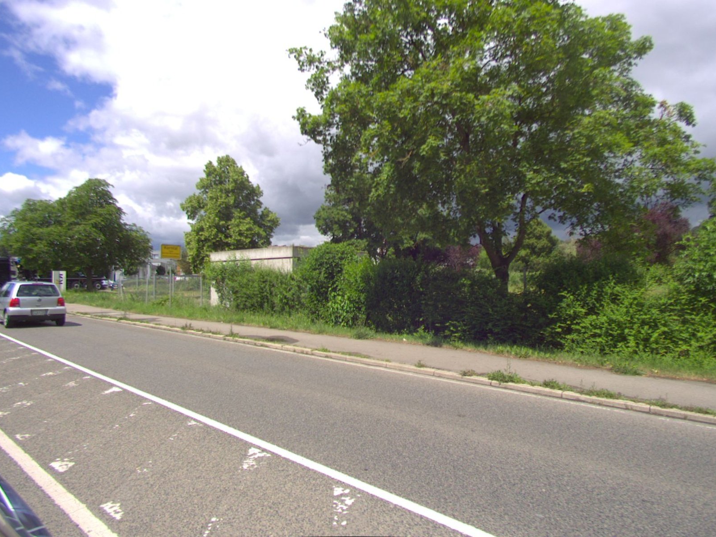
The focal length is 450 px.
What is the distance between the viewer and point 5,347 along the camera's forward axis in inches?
376

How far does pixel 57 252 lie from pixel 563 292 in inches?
1649

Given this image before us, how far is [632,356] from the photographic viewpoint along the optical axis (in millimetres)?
8270

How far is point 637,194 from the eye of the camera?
9645mm

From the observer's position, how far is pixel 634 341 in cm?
877

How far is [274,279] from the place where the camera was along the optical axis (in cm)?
1660

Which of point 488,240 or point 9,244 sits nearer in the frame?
point 488,240

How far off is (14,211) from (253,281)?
34337 millimetres

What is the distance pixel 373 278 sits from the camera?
1337 cm

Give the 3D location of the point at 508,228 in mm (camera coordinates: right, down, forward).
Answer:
(3706, -966, 11066)

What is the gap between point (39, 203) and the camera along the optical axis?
41.7m

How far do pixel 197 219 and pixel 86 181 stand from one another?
474 inches

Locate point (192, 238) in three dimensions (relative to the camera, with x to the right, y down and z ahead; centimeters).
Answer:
(-1358, -237, 3655)

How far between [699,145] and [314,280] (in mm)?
10381

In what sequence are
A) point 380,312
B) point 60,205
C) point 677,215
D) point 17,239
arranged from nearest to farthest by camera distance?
point 677,215, point 380,312, point 17,239, point 60,205

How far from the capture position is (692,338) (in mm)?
8309

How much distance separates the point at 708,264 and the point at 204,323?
14088 mm

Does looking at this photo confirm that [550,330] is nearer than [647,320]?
No

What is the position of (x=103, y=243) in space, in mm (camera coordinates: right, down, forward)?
(-22716, -2185, 39556)

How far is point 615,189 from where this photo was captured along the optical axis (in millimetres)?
9575

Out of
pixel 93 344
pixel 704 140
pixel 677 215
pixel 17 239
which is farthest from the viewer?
pixel 17 239

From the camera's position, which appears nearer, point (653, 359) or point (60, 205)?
point (653, 359)

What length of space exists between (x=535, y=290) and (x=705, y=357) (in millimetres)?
3200
